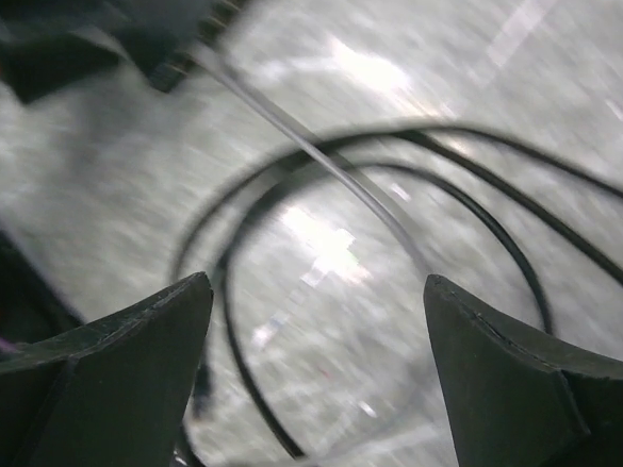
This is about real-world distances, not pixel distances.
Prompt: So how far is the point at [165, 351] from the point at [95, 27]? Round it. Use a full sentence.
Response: The estimated distance from the point at [95, 27] to the point at [165, 351] is 23 cm.

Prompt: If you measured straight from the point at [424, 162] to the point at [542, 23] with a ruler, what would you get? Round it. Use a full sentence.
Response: A string stretched from the point at [424, 162] to the point at [542, 23] would measure 10 cm.

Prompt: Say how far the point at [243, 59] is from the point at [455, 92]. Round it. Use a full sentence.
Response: The distance of the point at [243, 59] from the point at [455, 92] is about 15 cm.

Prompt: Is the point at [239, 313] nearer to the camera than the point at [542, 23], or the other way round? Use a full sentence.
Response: Between the point at [542, 23] and the point at [239, 313], the lens is nearest to the point at [542, 23].

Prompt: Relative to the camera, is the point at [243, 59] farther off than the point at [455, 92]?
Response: Yes.

